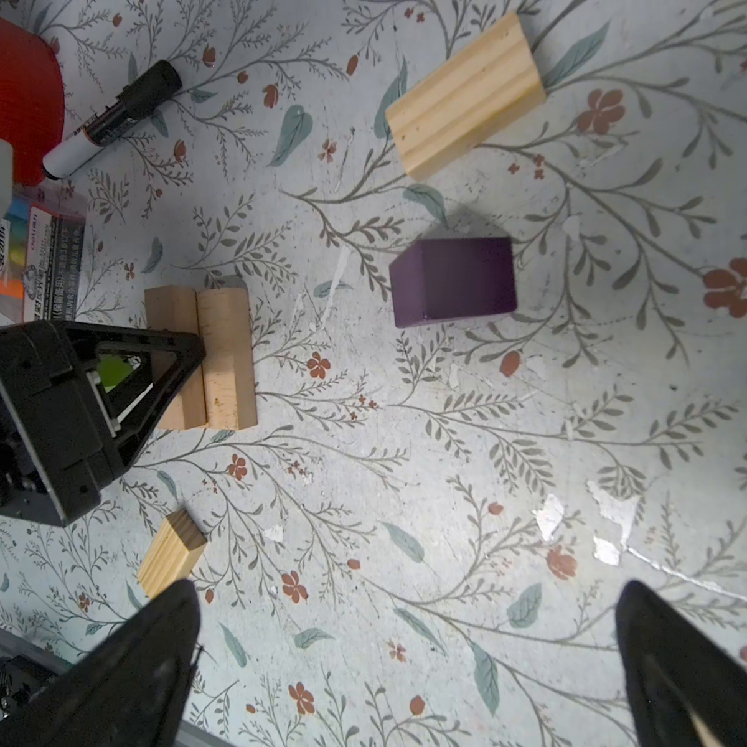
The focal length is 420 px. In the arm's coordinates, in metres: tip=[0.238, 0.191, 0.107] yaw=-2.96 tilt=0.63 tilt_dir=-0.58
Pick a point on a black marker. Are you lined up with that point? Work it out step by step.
Black marker: at (117, 120)
Spot straight below the gripper: (511, 479)
Gap right in the image: about -0.247 m
Gap up in the image: about 0.188 m
Image right, in the arm's axes = (cos(yaw), sin(yaw)) = (cos(-2.96), sin(-2.96)) = (-0.984, -0.181)
Image up, in the arm's axes = (-sin(yaw), cos(yaw)) = (0.181, -0.984)
Move = gap right * image right + gap up * image up = -0.247 * (-0.984, -0.181) + 0.188 * (0.181, -0.984) = (0.277, -0.140) m
Target = tip + move = (0.238, 0.191) + (0.277, -0.140) = (0.515, 0.051) m
Length of the move = sqrt(0.277^2 + (-0.140)^2) = 0.310 m
Lined up (within 0.02 m)? 0.310 >= 0.02, so no
